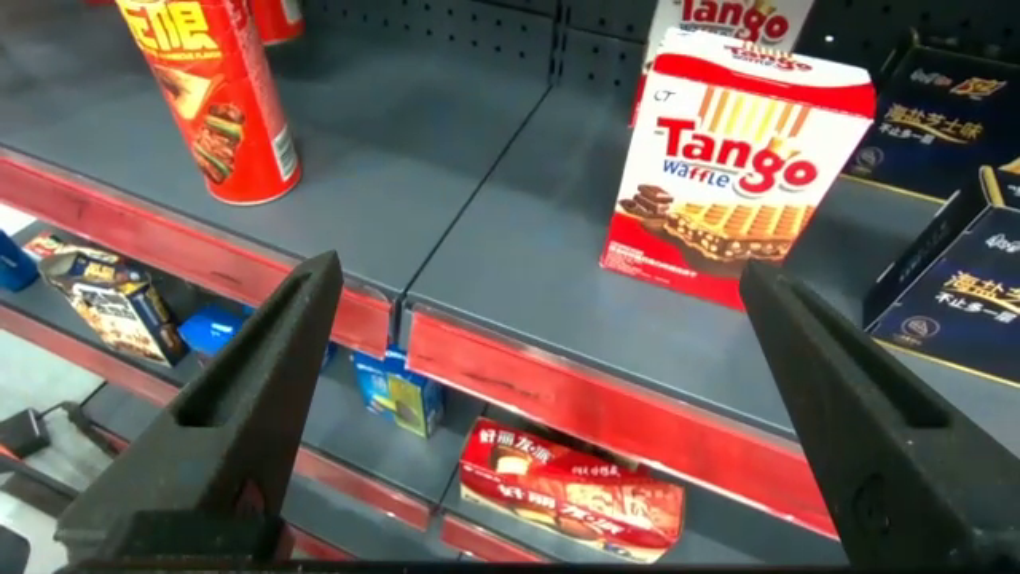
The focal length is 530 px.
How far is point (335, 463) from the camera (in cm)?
69.4
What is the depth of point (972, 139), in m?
0.38
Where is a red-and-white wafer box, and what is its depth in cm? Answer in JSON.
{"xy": [756, 112], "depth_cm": 24.0}
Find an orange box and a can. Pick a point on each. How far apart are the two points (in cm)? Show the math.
Orange box: at (596, 501), depth ≈ 55.6 cm
Can: at (196, 34), depth ≈ 28.3 cm
Difference across the image ≈ 44.8 cm
Depth difference = 55.6 − 28.3 = 27.3 cm
Total distance = √(difference across the image² + depth difference²) = √(44.8² + 27.3²) = 52.5 cm
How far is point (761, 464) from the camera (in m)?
0.28
